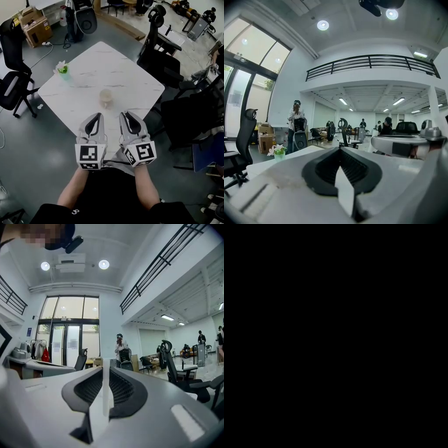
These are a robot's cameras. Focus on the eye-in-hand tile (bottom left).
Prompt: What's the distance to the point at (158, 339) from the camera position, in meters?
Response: About 3.98 meters from the camera.

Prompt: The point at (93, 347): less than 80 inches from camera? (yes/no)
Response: No

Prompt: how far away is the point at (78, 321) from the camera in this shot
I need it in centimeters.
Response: 308 centimeters or so.

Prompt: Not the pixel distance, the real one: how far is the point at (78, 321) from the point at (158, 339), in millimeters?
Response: It comes to 5022 millimeters.

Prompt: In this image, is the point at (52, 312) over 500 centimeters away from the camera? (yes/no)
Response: No

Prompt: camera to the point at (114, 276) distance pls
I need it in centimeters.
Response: I'd say 304 centimeters.

